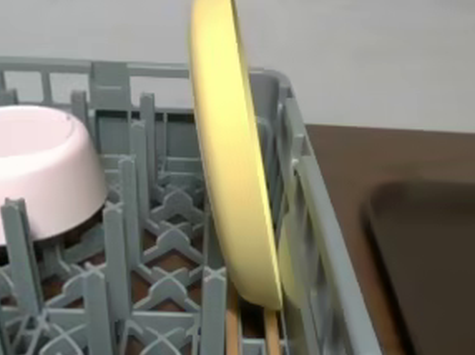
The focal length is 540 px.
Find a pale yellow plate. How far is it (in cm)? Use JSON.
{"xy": [228, 128], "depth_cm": 26.6}
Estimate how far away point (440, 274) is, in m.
0.400
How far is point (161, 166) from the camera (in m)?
0.515
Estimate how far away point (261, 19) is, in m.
0.561
